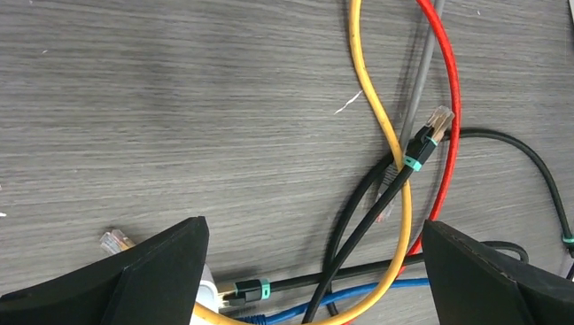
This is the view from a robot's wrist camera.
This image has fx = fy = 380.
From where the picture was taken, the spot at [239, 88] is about 21 centimetres away.
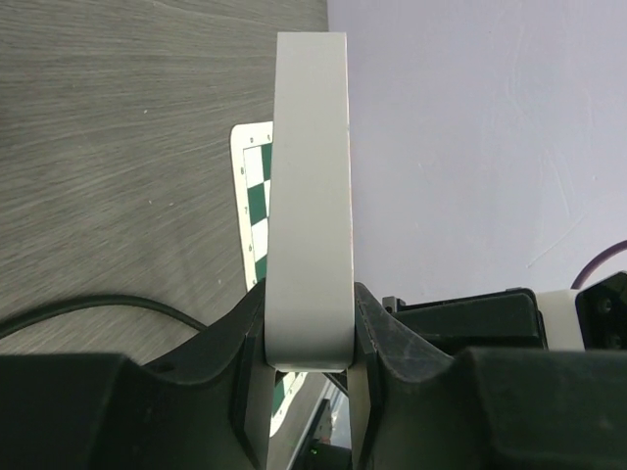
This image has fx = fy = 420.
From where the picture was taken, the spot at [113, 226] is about 25 centimetres away.
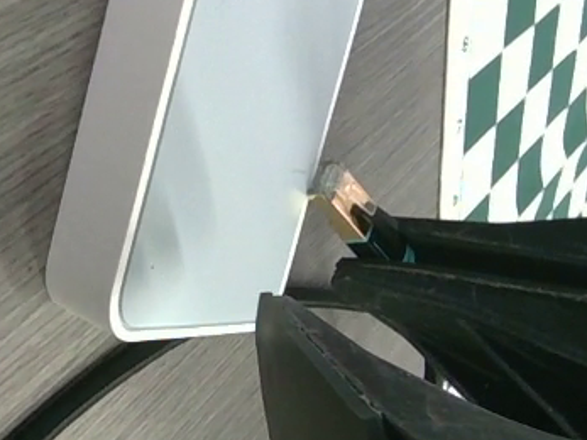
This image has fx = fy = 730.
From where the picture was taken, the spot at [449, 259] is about 22 centimetres away.
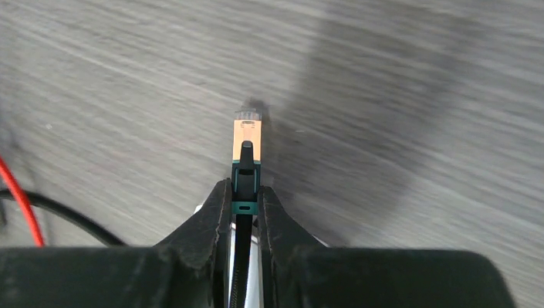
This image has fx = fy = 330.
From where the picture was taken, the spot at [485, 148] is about 12 centimetres away.
